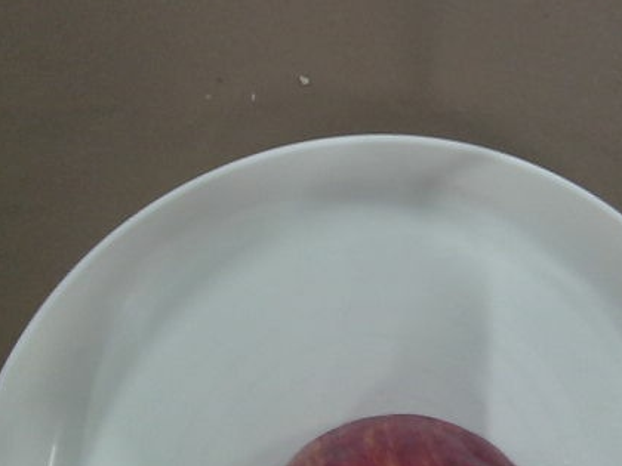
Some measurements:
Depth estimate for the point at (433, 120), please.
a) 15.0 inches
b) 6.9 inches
b) 6.9 inches
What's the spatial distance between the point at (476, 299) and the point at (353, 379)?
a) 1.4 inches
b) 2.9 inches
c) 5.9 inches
a) 1.4 inches
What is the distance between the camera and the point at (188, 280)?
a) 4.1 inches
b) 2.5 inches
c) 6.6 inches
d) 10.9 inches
c) 6.6 inches
